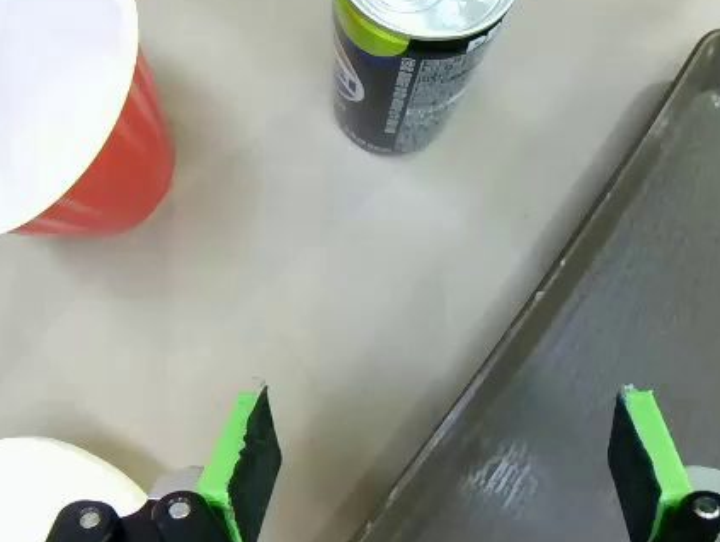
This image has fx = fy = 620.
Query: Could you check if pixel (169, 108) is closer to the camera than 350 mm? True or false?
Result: true
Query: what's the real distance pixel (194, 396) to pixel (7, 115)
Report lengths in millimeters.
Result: 140 mm
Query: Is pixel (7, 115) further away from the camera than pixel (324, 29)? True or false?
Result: false
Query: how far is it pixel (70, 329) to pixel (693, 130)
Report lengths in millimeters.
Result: 303 mm
